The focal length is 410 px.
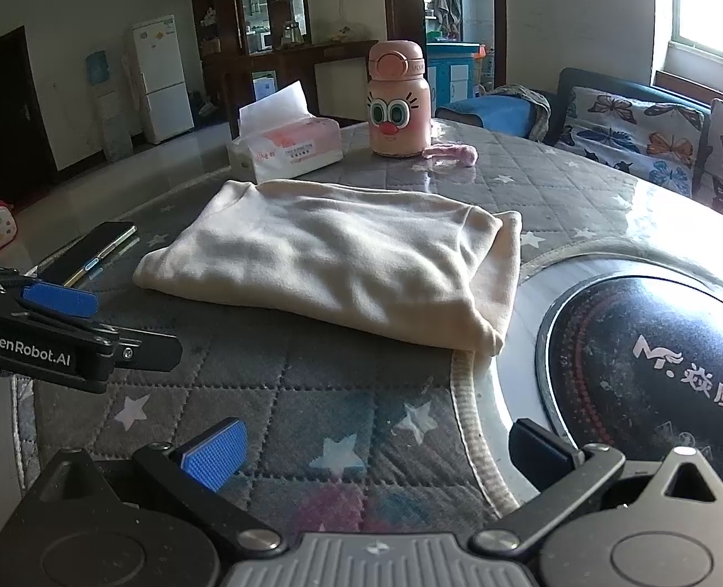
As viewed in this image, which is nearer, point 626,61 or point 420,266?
point 420,266

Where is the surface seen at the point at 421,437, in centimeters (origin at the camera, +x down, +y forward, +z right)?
(6.9, 18.5, 2.9)

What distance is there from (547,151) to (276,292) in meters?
0.472

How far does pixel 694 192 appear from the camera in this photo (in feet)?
3.805

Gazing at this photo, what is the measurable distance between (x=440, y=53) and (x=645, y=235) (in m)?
3.250

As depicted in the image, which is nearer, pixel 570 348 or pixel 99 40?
pixel 570 348

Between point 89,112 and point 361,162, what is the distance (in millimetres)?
4681

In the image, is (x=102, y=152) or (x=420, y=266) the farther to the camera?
(x=102, y=152)

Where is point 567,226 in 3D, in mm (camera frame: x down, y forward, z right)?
(-66, 343, 192)

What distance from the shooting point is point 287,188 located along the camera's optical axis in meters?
0.375

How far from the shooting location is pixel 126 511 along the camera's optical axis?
5.5cm

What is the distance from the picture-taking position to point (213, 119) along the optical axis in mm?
4145

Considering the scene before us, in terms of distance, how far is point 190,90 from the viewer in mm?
3948

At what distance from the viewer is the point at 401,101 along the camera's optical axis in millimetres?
458

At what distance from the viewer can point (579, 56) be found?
4.966 ft

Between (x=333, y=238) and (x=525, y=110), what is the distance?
5.035 feet

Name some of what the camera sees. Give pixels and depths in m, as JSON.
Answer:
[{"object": "inset black cooktop", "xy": [678, 372], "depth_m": 0.196}]

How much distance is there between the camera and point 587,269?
0.289 meters
